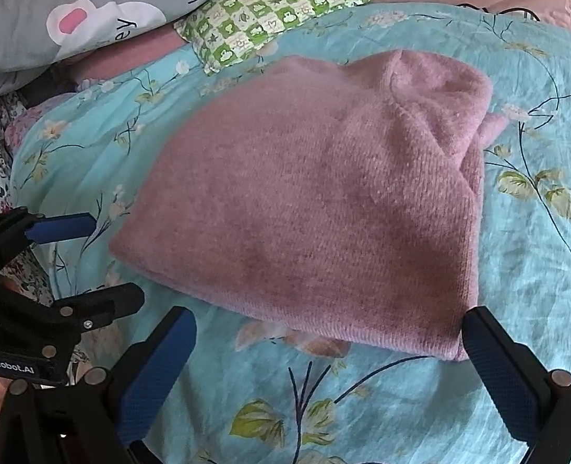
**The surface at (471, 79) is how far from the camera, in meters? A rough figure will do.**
0.21 m.

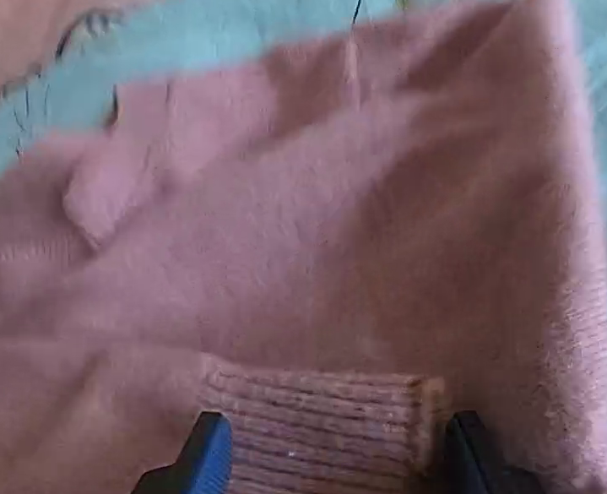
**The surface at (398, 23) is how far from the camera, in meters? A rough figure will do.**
0.19 m.

